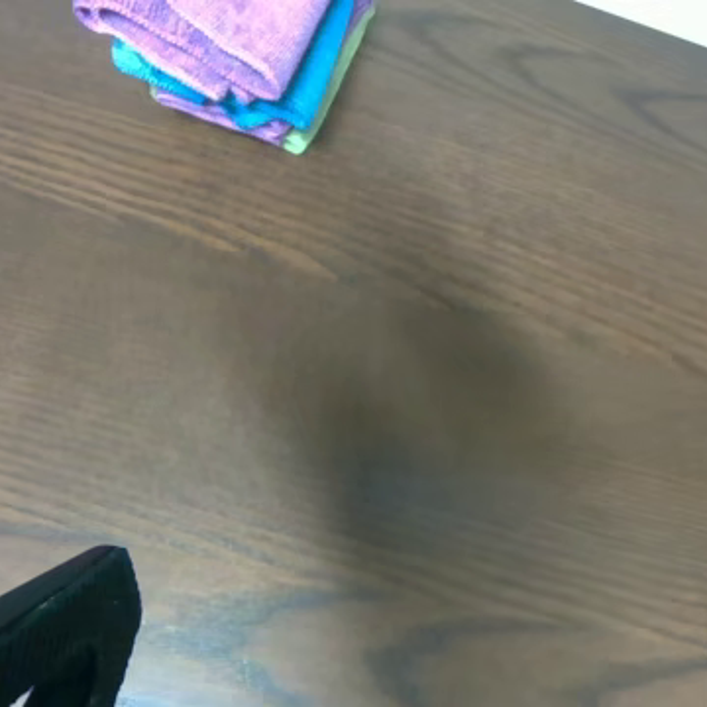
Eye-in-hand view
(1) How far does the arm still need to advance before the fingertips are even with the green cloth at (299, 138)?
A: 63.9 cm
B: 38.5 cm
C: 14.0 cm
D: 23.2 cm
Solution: B
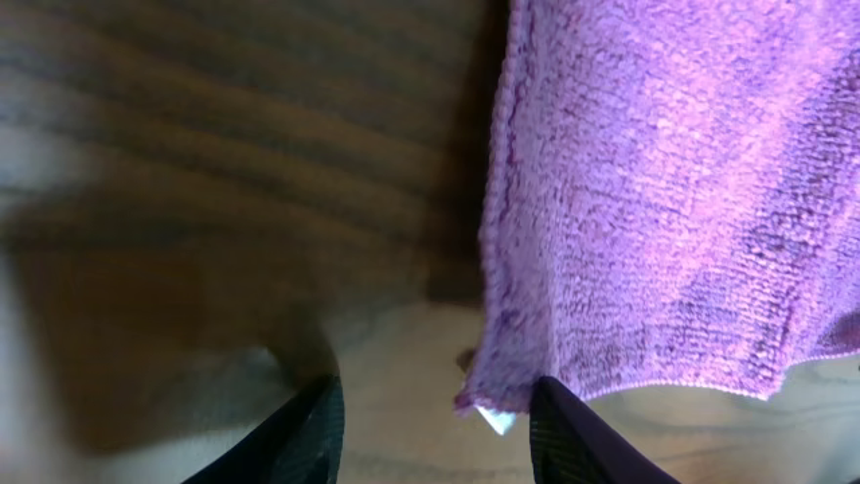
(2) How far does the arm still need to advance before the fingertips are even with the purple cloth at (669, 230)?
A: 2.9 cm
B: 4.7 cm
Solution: B
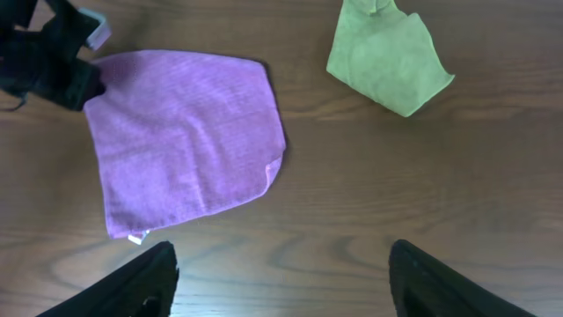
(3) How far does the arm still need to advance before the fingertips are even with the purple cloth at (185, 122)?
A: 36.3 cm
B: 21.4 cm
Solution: A
